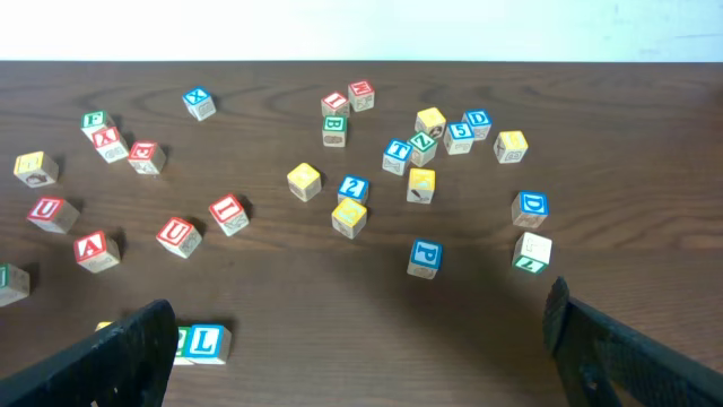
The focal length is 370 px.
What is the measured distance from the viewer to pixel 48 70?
594 mm

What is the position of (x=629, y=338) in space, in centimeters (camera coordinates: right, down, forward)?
(5.3, 2.7, 7.1)

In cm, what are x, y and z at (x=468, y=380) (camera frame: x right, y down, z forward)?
(10.6, 17.1, 35.0)

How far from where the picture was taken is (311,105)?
0.554 metres

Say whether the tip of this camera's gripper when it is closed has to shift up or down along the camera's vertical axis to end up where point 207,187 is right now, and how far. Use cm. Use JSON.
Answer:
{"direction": "up", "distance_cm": 5.4}

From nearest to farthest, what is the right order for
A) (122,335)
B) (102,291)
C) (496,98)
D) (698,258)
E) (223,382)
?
(122,335), (223,382), (102,291), (698,258), (496,98)

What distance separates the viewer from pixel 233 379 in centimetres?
34.7

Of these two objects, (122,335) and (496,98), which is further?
(496,98)

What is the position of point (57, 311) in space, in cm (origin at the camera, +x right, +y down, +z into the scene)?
(-31.5, 11.5, 38.0)

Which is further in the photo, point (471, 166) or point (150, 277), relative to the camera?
point (471, 166)

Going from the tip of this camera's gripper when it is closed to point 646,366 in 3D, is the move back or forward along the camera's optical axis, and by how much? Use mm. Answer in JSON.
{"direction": "back", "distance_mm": 29}

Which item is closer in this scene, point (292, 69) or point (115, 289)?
point (115, 289)

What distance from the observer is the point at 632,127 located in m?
0.538

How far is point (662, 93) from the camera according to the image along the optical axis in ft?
1.904

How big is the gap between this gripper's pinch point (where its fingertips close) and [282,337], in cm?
30.2

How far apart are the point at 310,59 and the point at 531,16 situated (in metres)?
0.353

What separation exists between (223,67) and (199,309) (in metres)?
0.403

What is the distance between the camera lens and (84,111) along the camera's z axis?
543mm

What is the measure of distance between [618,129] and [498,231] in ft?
0.901

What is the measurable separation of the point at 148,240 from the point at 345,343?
258mm

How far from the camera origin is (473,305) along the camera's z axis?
38.9 cm

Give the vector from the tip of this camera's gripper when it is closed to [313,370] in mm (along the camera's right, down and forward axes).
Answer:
(-43, 128, 258)

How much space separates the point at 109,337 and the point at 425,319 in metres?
0.344

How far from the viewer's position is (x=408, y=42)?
0.591 metres

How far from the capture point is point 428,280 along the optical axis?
0.404 m

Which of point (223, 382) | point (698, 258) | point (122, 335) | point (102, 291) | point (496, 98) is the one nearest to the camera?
point (122, 335)

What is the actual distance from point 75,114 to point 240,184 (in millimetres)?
296
